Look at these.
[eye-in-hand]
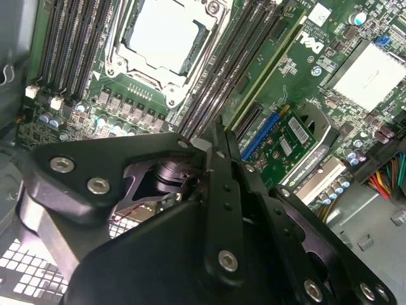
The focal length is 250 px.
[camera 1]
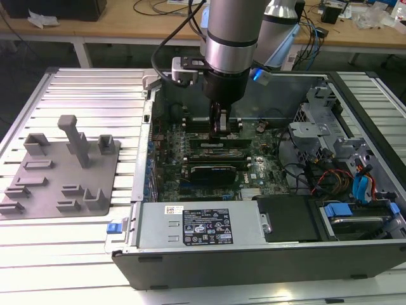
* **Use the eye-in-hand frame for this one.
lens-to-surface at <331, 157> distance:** 9.8 inches
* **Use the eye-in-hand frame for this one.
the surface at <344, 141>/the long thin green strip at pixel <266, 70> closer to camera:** The long thin green strip at pixel <266, 70>
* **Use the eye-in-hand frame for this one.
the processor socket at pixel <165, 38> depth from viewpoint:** 7.4 inches
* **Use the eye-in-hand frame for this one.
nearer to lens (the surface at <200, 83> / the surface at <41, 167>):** The surface at <41, 167>
